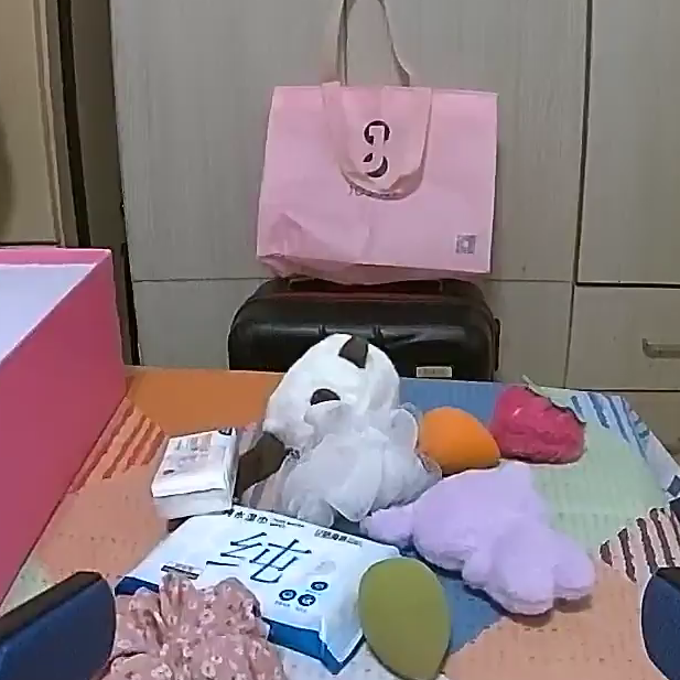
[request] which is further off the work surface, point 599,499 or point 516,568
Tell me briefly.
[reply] Of point 599,499 and point 516,568, point 516,568 is higher.
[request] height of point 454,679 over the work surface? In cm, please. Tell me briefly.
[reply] Measured up from the work surface, point 454,679 is at 0.0 cm.
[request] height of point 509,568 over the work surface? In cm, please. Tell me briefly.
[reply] Relative to the work surface, the height of point 509,568 is 2.8 cm.
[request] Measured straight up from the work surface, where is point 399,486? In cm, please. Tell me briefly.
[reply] Measured up from the work surface, point 399,486 is at 2.8 cm.
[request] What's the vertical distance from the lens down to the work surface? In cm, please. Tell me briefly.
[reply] The lens's height over the work surface is 26.4 cm.
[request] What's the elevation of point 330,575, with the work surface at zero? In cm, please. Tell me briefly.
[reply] Measured up from the work surface, point 330,575 is at 2.2 cm.
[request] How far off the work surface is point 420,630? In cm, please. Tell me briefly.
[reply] Relative to the work surface, the height of point 420,630 is 2.3 cm.
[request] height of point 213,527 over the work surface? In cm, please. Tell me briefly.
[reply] Measured up from the work surface, point 213,527 is at 1.7 cm.
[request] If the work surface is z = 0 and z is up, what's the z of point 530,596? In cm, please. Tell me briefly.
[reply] Relative to the work surface, the height of point 530,596 is 2.1 cm.
